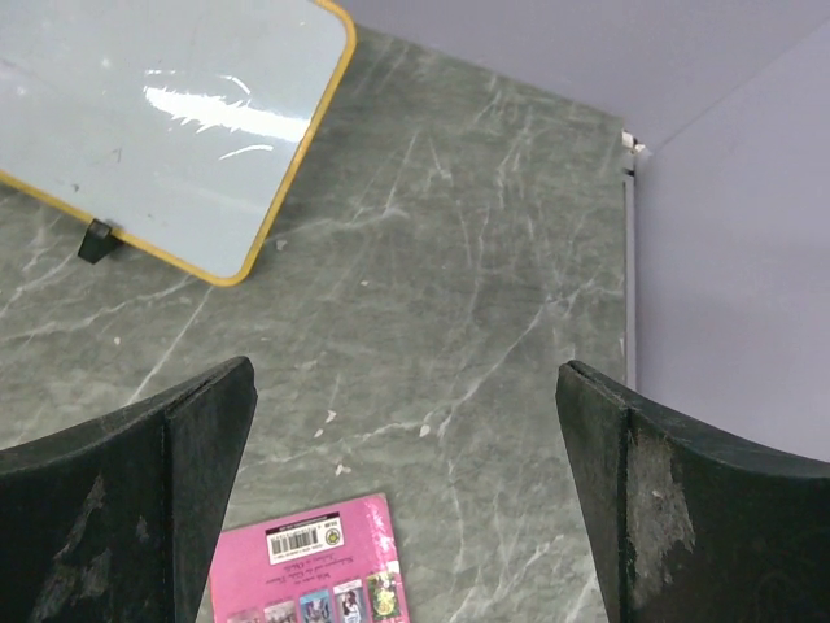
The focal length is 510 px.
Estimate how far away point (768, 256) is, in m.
0.424
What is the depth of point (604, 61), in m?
0.513
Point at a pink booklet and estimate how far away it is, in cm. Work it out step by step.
Location: (320, 565)
Opposite edges: (212, 591), (397, 557)
Span in the image = √((397 − 212)² + (591 − 557)²) = 188 px
True span ≈ 12.7 cm
Depth = focal length × true span / span in the image = 510 × 12.7 / 188 = 34.5 cm
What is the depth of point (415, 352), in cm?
43.5
